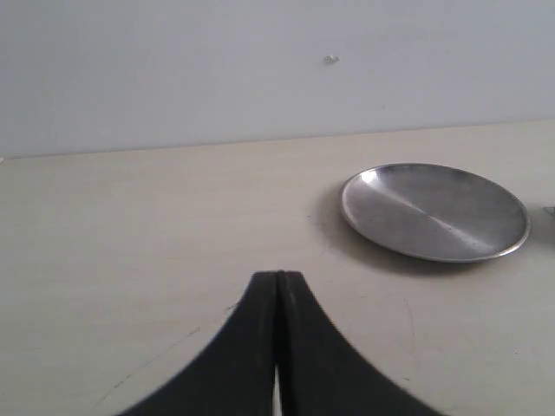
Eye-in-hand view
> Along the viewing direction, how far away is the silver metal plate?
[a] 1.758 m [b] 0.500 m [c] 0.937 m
b
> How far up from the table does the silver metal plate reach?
0.016 m.
